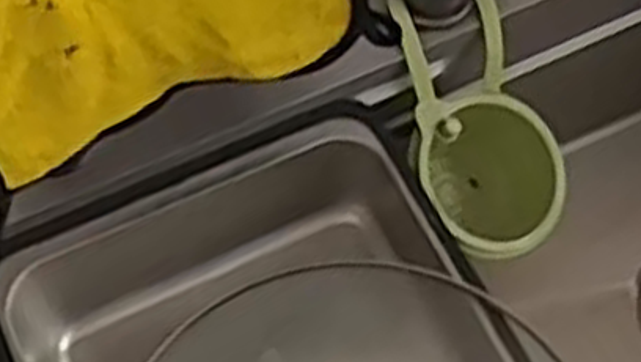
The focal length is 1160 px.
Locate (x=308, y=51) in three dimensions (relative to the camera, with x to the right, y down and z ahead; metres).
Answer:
(-0.005, -0.060, 0.541)

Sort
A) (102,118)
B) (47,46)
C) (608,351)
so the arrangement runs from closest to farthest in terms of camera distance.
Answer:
(47,46) → (102,118) → (608,351)

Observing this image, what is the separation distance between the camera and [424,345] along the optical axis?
2.213 feet

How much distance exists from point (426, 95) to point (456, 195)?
9.6 centimetres

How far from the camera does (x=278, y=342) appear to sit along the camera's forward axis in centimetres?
67.8

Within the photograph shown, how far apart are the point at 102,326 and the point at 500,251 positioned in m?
0.247

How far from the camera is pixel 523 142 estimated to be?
2.440ft

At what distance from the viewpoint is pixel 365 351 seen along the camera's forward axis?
67.7 cm

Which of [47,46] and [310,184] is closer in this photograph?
[47,46]

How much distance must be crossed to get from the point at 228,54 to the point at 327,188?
23.1 cm

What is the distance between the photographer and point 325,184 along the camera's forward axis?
731mm

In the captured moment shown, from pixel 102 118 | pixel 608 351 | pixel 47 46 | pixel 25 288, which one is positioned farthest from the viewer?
pixel 608 351

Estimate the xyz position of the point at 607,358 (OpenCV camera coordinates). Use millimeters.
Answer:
(220, 136, 877)

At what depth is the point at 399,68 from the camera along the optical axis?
707mm

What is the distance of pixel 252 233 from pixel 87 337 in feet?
0.389

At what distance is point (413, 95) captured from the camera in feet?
2.317

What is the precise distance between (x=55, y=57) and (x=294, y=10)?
107 mm

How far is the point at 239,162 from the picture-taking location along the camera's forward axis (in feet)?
2.243

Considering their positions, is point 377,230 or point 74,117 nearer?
point 74,117

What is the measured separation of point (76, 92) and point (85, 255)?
8.93 inches

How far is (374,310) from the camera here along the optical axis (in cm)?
68.1

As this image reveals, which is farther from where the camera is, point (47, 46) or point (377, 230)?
point (377, 230)

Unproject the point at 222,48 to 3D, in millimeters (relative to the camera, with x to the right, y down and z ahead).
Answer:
(-42, -57, 508)
